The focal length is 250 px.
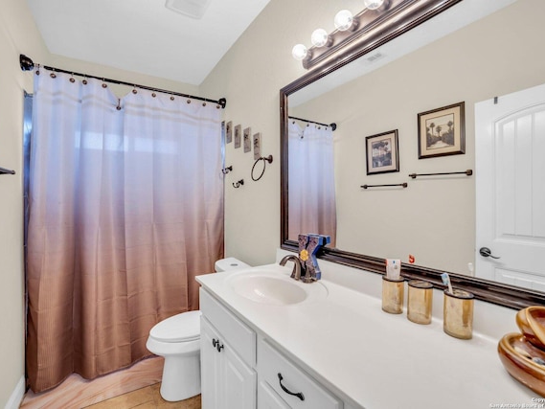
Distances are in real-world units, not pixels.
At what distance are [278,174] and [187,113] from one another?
1053 mm

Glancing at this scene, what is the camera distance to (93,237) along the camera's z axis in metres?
1.67

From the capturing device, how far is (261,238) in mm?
1731

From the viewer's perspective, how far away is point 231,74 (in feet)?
6.77

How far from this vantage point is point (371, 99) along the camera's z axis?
1.05 meters

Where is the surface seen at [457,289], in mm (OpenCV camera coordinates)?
(558, 258, 778)

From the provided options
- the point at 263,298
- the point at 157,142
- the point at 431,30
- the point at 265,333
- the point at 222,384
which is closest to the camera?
the point at 265,333

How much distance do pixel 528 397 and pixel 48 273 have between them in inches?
85.7

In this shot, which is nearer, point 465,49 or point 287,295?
point 465,49

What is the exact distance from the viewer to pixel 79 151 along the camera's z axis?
1.68m

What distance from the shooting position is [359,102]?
3.61 ft

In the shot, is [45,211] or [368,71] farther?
[45,211]

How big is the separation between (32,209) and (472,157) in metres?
2.22

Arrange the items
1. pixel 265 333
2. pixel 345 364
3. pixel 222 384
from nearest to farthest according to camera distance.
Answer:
pixel 345 364
pixel 265 333
pixel 222 384

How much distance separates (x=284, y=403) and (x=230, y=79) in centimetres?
214

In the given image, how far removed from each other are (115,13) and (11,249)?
5.23ft

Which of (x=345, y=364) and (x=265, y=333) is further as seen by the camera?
(x=265, y=333)

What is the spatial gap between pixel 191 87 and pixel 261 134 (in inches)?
57.9

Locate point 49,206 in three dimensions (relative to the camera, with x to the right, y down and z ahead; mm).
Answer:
(-1430, 12, 1561)

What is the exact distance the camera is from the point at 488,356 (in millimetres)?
617

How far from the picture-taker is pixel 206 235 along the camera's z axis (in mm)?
2120

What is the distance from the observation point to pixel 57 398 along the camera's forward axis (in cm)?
151

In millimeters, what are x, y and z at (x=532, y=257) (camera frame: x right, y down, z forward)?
(676, 137, 677)
